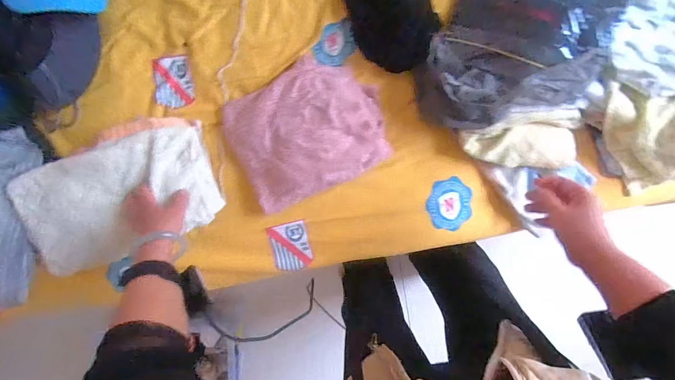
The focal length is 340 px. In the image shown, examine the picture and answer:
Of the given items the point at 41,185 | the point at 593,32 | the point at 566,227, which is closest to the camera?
the point at 566,227

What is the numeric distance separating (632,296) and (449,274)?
423mm

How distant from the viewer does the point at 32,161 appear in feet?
1.81

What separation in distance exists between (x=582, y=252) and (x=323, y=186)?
351 mm

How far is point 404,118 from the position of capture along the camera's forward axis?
59.3 cm

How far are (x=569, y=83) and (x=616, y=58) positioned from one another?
0.254 ft

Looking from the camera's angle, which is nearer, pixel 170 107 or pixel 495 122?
pixel 495 122

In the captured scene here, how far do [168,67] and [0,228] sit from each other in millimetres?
380

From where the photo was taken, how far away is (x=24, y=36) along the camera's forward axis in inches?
19.44

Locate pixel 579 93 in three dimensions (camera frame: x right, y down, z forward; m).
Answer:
(0.362, -0.145, 0.502)

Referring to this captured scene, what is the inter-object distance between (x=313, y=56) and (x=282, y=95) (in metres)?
0.09

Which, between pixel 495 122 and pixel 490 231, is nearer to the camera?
pixel 495 122

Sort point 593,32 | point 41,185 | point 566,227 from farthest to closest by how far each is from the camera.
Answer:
point 41,185
point 593,32
point 566,227

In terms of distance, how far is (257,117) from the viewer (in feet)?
1.82

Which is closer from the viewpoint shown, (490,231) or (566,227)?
(566,227)

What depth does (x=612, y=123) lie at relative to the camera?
0.52m

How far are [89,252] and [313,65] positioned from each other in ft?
1.61

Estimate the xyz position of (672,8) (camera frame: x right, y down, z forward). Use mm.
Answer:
(495, -268, 496)

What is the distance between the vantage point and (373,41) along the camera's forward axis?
22.05 inches

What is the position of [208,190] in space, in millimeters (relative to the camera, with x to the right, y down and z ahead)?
(-216, 1, 561)

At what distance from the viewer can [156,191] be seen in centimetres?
53.2

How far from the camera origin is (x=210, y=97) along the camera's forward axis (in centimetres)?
59.0

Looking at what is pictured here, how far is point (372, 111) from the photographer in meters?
0.55
